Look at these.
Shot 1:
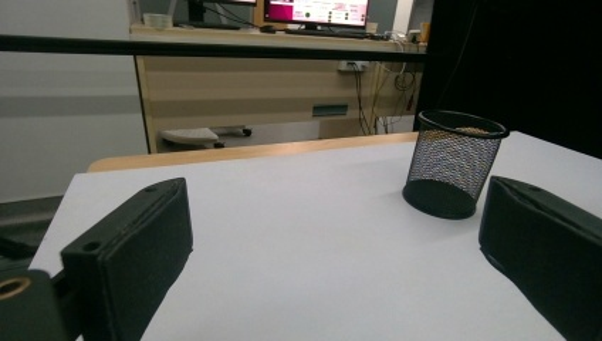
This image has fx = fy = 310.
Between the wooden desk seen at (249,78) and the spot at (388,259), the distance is one hundred thirty centimetres.
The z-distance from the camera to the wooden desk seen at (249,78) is one hundred forty-two centimetres.
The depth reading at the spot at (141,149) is one hundred thirty-three centimetres.
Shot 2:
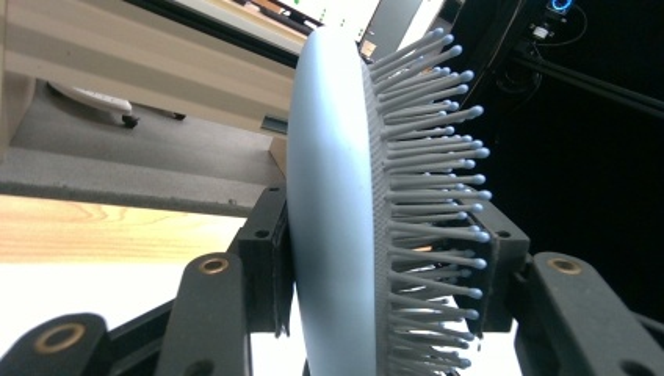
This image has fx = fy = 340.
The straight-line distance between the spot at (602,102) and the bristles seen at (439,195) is one hundred twenty-eight centimetres.
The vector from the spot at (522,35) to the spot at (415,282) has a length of one hundred forty-four centimetres.
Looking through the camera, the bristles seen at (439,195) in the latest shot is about eight centimetres away.
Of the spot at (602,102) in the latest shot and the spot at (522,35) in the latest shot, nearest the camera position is the spot at (602,102) in the latest shot.
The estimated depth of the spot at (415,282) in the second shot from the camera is eight centimetres.
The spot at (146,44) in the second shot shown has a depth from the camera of one hundred six centimetres.
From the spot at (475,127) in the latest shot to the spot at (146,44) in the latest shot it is one hundred twenty-three centimetres.
